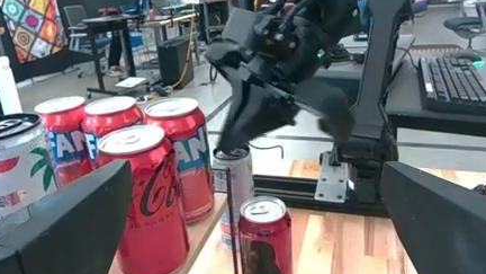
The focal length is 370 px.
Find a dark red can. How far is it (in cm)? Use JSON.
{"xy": [264, 220], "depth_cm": 42.0}
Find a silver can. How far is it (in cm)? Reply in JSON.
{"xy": [2, 144], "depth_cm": 23.1}
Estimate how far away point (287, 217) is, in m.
0.43
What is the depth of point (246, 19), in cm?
33.4
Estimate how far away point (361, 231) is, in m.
0.56
